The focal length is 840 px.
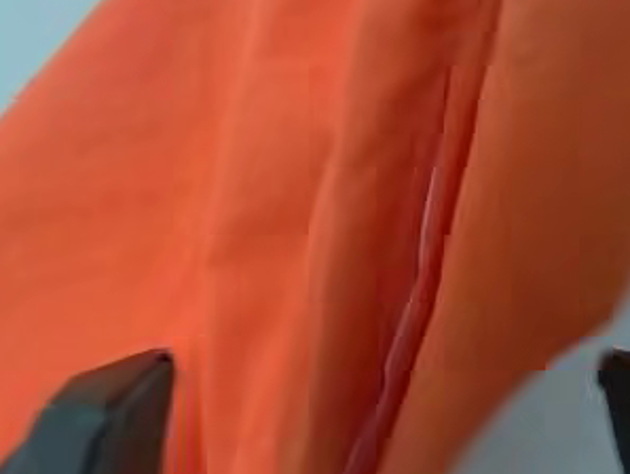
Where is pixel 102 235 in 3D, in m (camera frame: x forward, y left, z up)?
(0.197, 0.050, 0.000)

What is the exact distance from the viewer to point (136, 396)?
0.274 feet

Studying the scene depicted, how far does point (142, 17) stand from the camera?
0.207 metres

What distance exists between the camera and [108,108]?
201 millimetres

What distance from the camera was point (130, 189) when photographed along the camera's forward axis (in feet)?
0.647

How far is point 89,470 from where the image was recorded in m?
0.071

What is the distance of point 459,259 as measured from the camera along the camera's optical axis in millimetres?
85

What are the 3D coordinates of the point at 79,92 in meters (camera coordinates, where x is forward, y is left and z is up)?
(0.204, 0.057, 0.034)

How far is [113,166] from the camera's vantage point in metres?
0.199

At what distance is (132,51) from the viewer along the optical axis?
205 millimetres

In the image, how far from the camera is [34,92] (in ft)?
0.684
